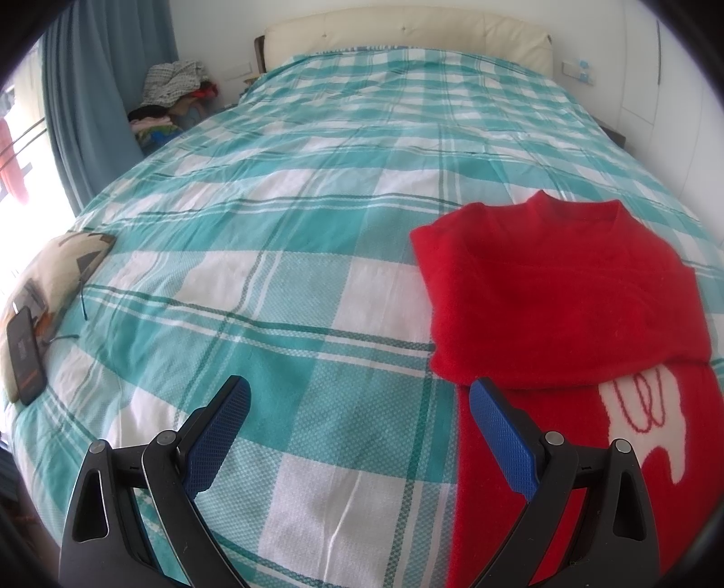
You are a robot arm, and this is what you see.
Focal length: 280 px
Prompt: Say which is more distant from the camera: the spot at pixel (384, 170) or the spot at pixel (259, 353).
[A] the spot at pixel (384, 170)
[B] the spot at pixel (259, 353)
Response: A

Prompt: How far away does the spot at pixel (277, 308) sit from the point where this was shot?
[A] 0.22m
[B] 0.11m
Response: A

Prompt: Depth estimate for the spot at pixel (407, 494), please.
[A] 0.18m
[B] 0.13m
Response: B

Prompt: depth check: the spot at pixel (564, 343) vs the spot at pixel (130, 337), which is farther
[A] the spot at pixel (130, 337)
[B] the spot at pixel (564, 343)
Response: A

Prompt: What's the z-distance of the spot at pixel (454, 402) from the camera?
[A] 1.04m
[B] 0.56m
[C] 0.16m
[D] 0.30m
Response: C

